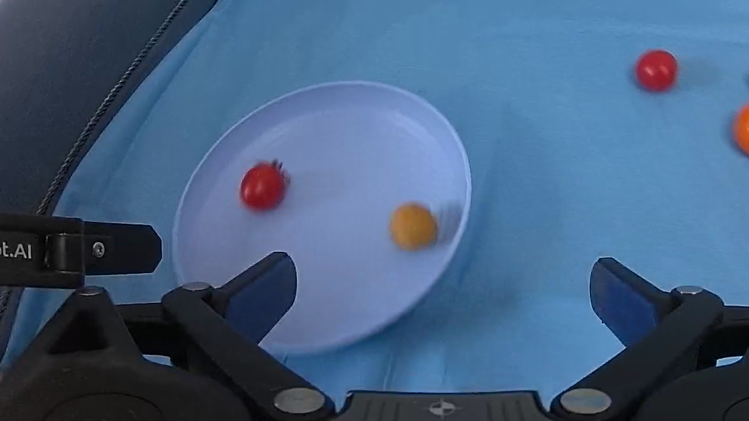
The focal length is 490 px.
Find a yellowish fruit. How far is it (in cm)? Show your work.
Position in the image: (415, 228)
Endpoints: (389, 226), (437, 226)
Span in the image = 437 − 389 = 48 px
Actual span ≈ 2.6 cm
Distance from the camera = focal length × actual span / span in the image = 490 × 2.6 / 48 = 26.5 cm
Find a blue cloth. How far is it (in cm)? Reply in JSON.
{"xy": [587, 166], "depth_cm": 29.8}
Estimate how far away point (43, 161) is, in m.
0.304
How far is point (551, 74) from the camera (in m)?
0.351
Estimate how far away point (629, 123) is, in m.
0.312
